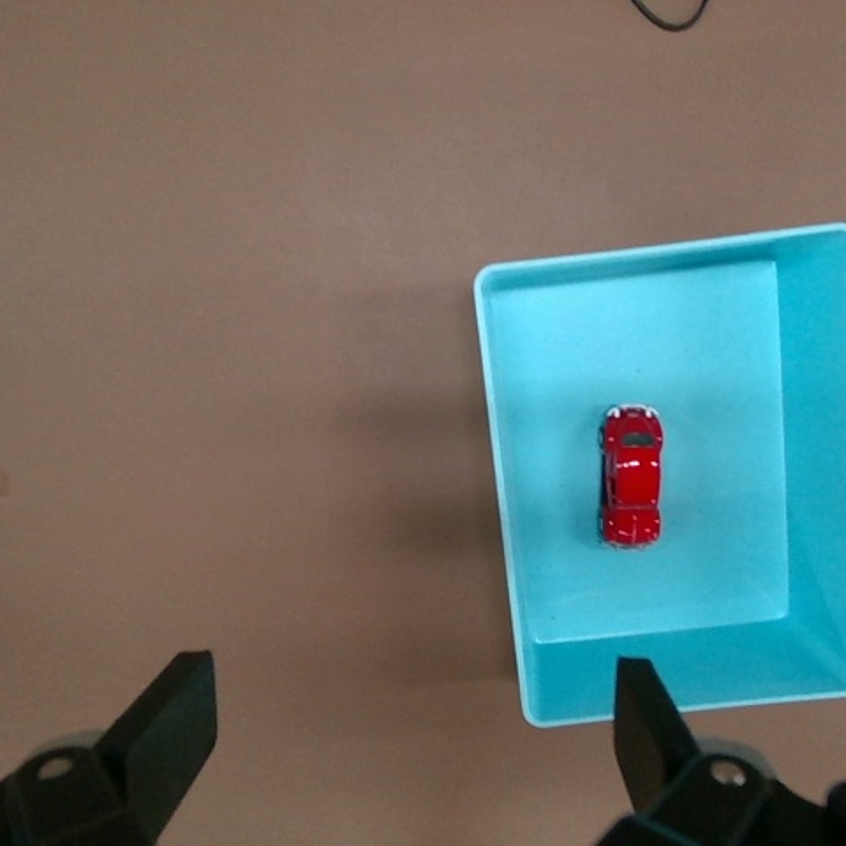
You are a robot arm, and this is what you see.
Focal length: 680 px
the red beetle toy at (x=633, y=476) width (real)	0.043m
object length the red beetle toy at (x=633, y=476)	0.109m
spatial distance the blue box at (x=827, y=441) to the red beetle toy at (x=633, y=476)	0.137m
